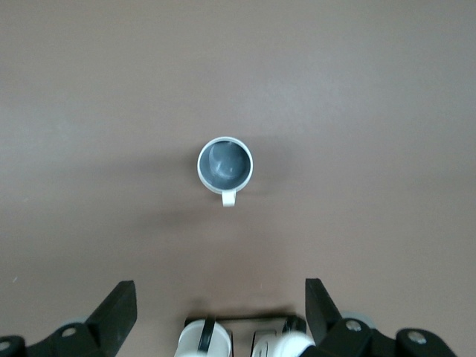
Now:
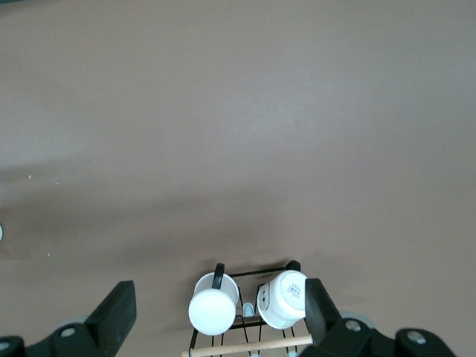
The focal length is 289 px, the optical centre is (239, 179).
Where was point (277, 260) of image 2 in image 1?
[277, 305]
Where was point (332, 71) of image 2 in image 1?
[366, 89]
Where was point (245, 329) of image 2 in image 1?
out of view
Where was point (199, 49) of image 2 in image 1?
[201, 51]
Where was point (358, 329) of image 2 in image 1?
on the gripper
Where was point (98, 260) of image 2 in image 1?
[74, 289]
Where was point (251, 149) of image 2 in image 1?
[257, 178]
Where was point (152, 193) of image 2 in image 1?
[137, 219]
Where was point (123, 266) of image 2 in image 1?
[102, 298]
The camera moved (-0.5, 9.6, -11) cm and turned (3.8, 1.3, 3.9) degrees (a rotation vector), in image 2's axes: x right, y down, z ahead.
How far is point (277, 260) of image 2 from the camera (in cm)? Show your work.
In image 1: (277, 305)
Lens distortion: small
Without the rotation = (277, 305) rotated by (-3.8, -1.3, -3.9) degrees = (281, 325)
Parallax in y = 325 - 260 = 65 px
Pixels from centre = 325 - 179 = 146 px
Depth = (focal length * move down - pixels from centre * move ahead) / parallax = (289 * 9.6 - 146 * (-11)) / 65 = (2774.4 - (-1606)) / 65 = 4380.4 / 65 = 67.4 cm
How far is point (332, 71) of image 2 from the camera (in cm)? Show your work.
In image 1: (366, 89)
Lens distortion: small
Without the rotation = (366, 89) rotated by (-3.8, -1.3, -3.9) degrees = (350, 102)
Parallax in y = 102 - 71 = 31 px
Pixels from centre = 102 - 179 = -77 px
Depth = (focal length * move down - pixels from centre * move ahead) / parallax = (289 * 9.6 - (-77) * (-11)) / 31 = (2774.4 - 847) / 31 = 1927.4 / 31 = 62.2 cm
